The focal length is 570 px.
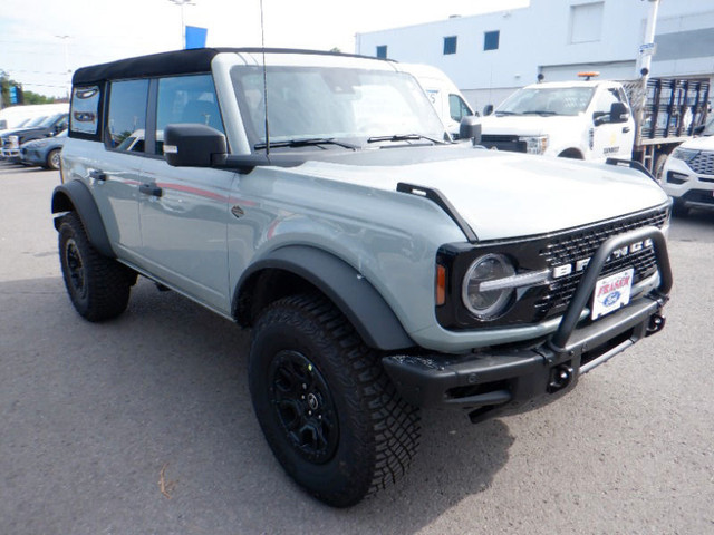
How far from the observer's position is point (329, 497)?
2.42m

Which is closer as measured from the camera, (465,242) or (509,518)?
(465,242)

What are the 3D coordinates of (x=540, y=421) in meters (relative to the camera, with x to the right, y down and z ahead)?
(1.01, 0.85, 3.15)

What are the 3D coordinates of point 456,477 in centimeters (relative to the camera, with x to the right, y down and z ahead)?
(47, 99, 268)

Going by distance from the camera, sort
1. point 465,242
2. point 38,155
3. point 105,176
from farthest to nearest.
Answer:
point 38,155 → point 105,176 → point 465,242

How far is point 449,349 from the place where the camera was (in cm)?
204

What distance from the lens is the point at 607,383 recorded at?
3547mm

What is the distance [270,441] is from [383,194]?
1.32 m

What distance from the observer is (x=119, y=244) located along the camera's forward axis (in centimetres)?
402

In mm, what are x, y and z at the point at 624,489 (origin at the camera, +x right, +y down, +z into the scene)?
(1205, 1004, 2570)

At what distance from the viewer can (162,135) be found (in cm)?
347

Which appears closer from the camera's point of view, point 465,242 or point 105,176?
point 465,242

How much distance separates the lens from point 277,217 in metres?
2.54

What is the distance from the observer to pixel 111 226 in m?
4.08

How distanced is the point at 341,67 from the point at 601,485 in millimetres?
2606

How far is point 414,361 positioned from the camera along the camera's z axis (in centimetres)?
203

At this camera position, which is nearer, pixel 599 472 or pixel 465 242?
pixel 465 242

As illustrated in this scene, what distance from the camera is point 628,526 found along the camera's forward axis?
235 centimetres

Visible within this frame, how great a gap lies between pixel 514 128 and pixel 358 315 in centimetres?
695

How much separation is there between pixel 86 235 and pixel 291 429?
104 inches

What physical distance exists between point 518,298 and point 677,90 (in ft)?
38.6

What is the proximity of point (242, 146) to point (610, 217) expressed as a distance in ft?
5.66

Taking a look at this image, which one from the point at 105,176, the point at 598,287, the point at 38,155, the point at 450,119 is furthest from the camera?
the point at 38,155
